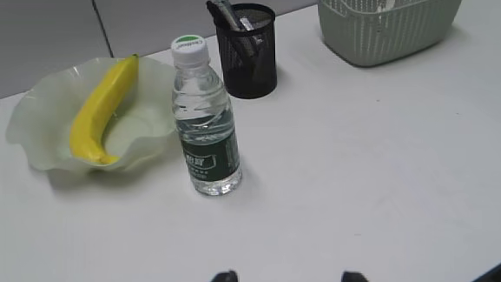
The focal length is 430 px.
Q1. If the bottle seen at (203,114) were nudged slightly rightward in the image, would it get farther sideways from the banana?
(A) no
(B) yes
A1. (B) yes

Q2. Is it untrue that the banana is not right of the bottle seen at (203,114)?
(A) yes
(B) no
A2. (B) no

